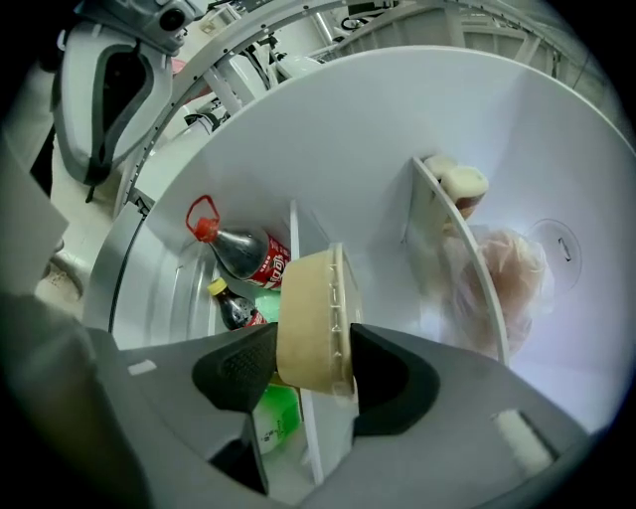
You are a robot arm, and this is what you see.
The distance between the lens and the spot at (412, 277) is 0.361 meters.
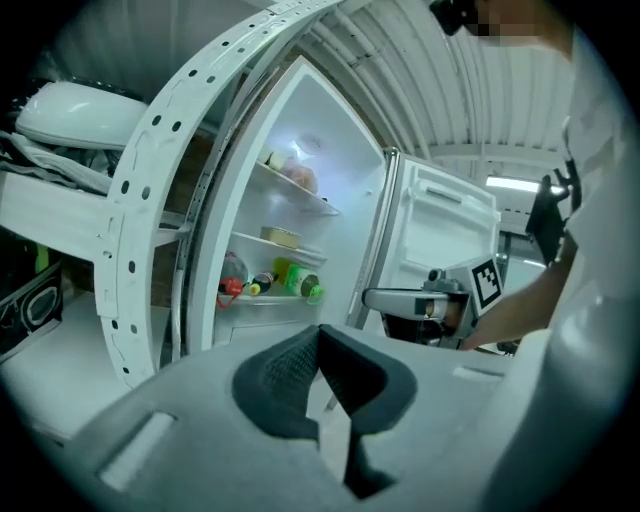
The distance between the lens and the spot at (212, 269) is 0.217 meters.
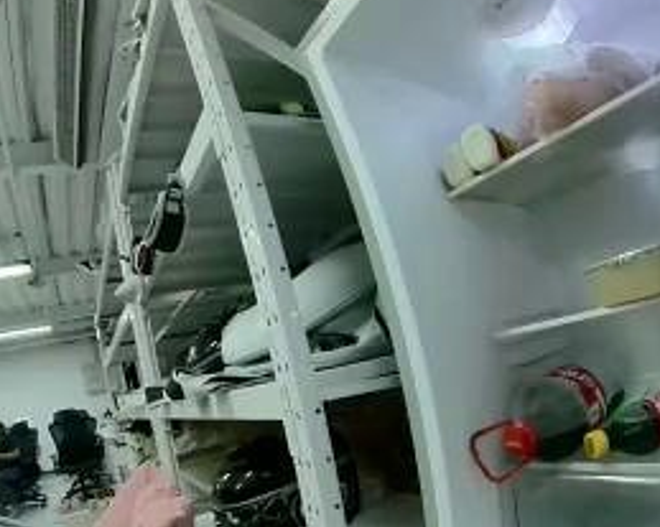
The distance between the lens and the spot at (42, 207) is 2.641 meters.
